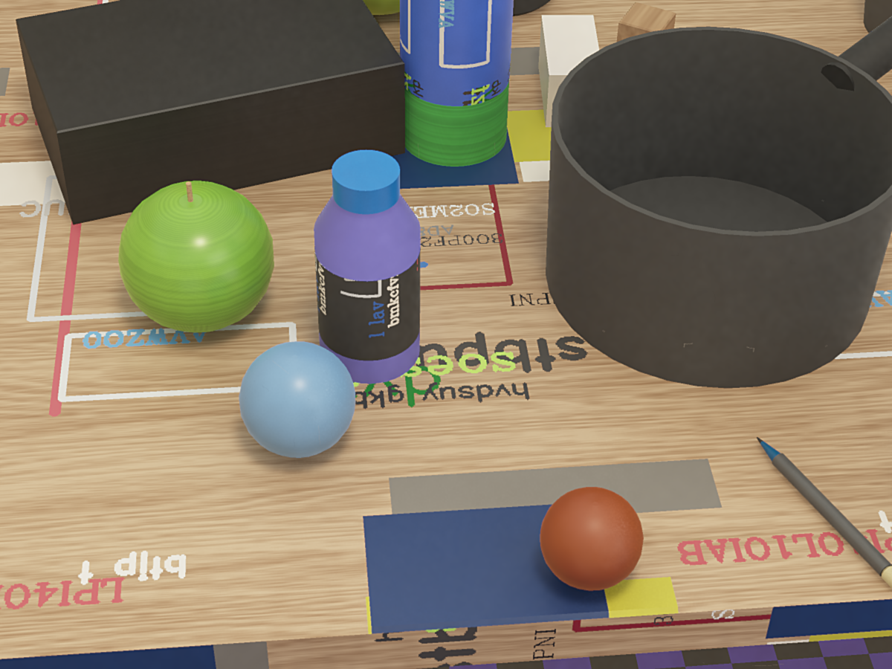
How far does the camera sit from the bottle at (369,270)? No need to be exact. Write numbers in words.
Seventy-three centimetres.
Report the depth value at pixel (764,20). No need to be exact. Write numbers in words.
One hundred two centimetres.
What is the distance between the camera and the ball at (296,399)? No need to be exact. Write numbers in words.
Seventy-one centimetres.
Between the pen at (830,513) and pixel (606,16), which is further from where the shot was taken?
Pixel (606,16).
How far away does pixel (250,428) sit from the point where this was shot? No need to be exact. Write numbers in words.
Seventy-two centimetres.
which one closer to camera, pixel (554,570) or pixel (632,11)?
Pixel (554,570).
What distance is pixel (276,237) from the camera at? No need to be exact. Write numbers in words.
Eighty-six centimetres.
